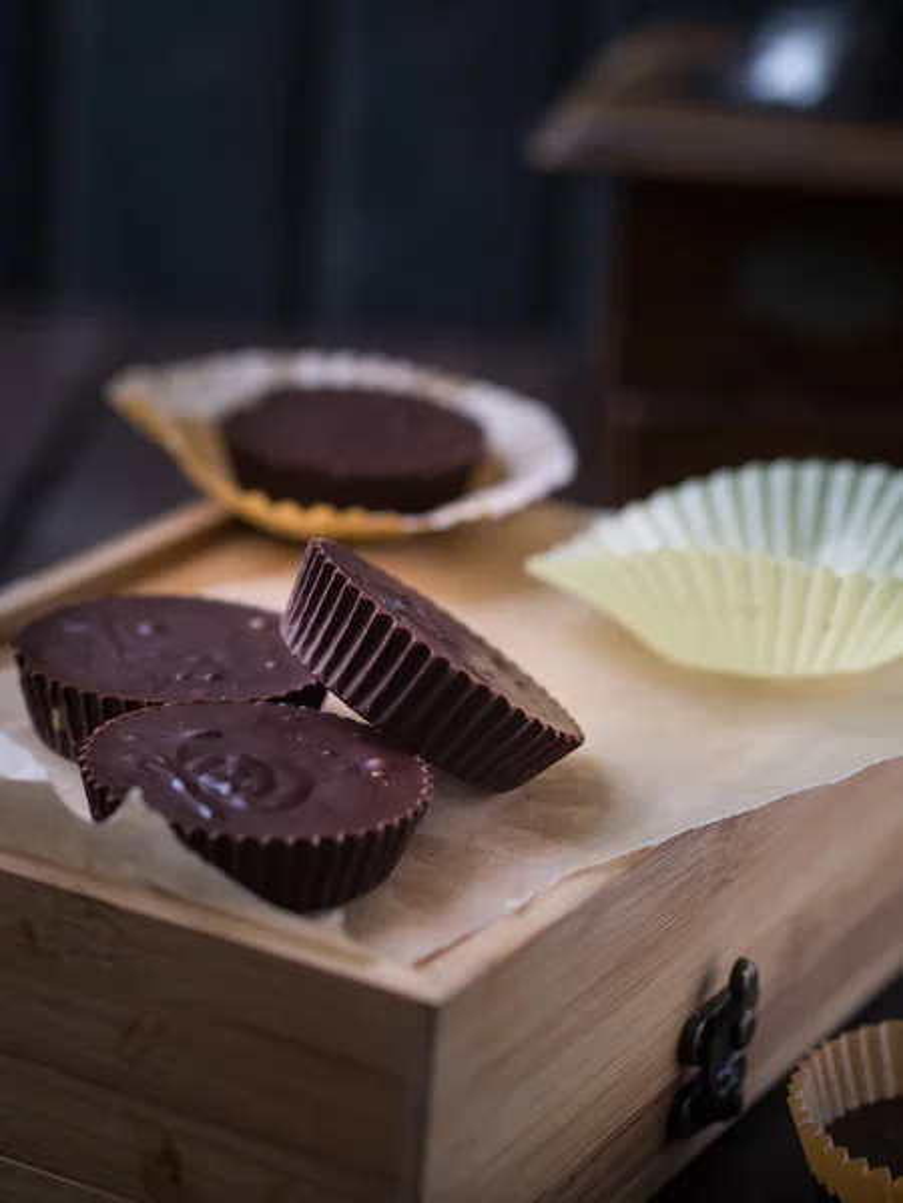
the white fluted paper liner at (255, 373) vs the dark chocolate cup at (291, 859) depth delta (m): 0.223
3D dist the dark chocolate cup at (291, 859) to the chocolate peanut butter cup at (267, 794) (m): 0.014
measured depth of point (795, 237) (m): 0.733
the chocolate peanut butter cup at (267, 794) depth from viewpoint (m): 0.421
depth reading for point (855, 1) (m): 0.750
